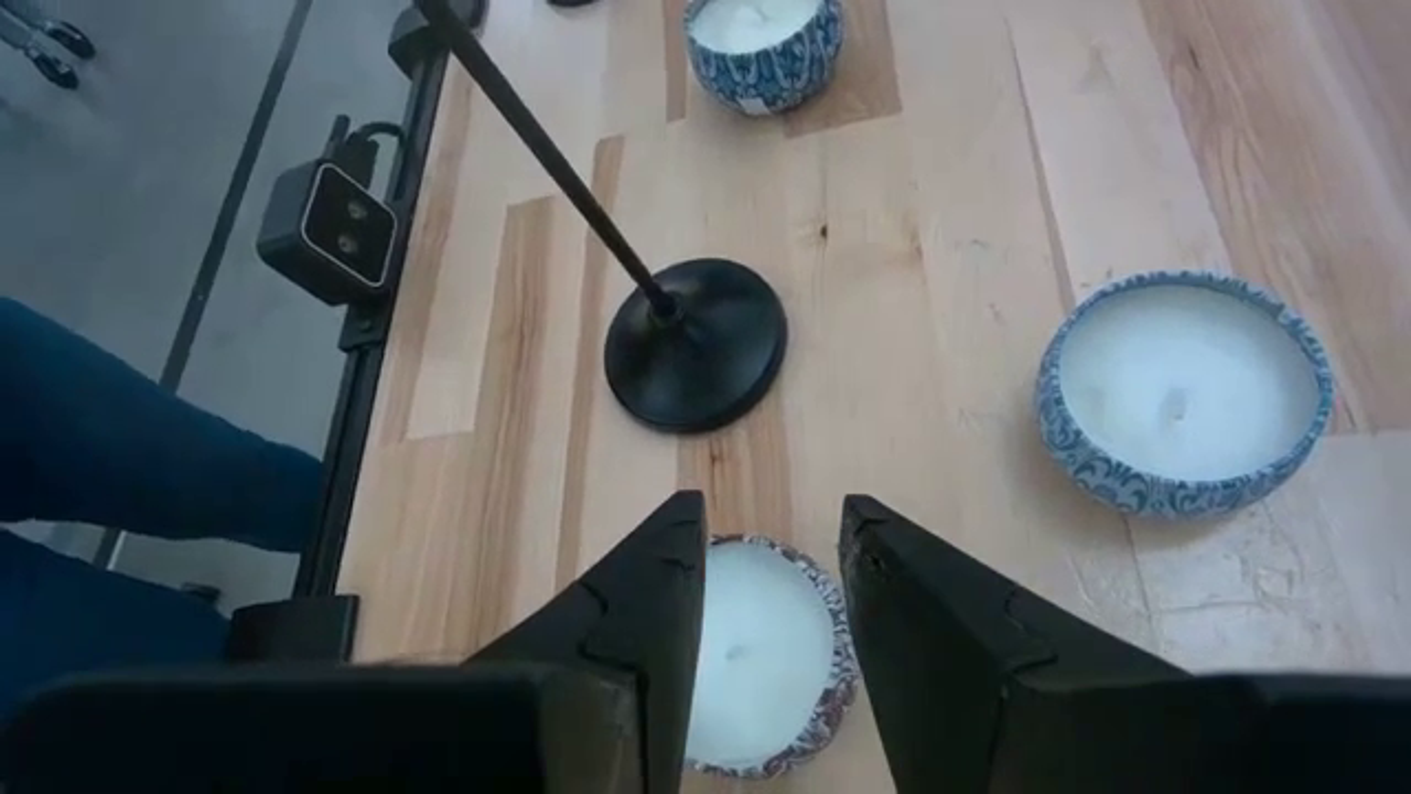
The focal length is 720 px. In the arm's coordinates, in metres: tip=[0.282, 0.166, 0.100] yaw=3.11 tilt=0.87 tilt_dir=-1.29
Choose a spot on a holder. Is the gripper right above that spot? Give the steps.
Holder: at (695, 342)
Where the gripper would land: (877, 629)
Error right in the image ≈ -0.051 m
Error up in the image ≈ 0.096 m
Image right, in the arm's axes = (cos(yaw), sin(yaw)) = (cos(3.11), sin(3.11)) = (-1.000, 0.032)
Image up, in the arm's axes = (-sin(yaw), cos(yaw)) = (-0.032, -1.000)
Move = error right * image right + error up * image up = -0.051 * (-1.000, 0.032) + 0.096 * (-0.032, -1.000) = (0.048, -0.098) m
Target = tip + move = (0.282, 0.166) + (0.048, -0.098) = (0.330, 0.068) m
Length of the move = sqrt(0.048^2 + (-0.098)^2) = 0.109 m
Lined up (within 0.02 m)? 0.109 >= 0.02, so no
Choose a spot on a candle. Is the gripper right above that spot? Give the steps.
Candle: at (759, 640)
Where the gripper would land: (877, 629)
Error right in the image ≈ -0.027 m
Error up in the image ≈ -0.006 m
Image right, in the arm's axes = (cos(yaw), sin(yaw)) = (cos(3.11), sin(3.11)) = (-1.000, 0.032)
Image up, in the arm's axes = (-sin(yaw), cos(yaw)) = (-0.032, -1.000)
Move = error right * image right + error up * image up = -0.027 * (-1.000, 0.032) + (-0.006) * (-0.032, -1.000) = (0.027, 0.005) m
Target = tip + move = (0.282, 0.166) + (0.027, 0.005) = (0.309, 0.171) m
Length of the move = sqrt(0.027^2 + 0.005^2) = 0.027 m
Lined up (within 0.02 m)? 0.027 >= 0.02, so no
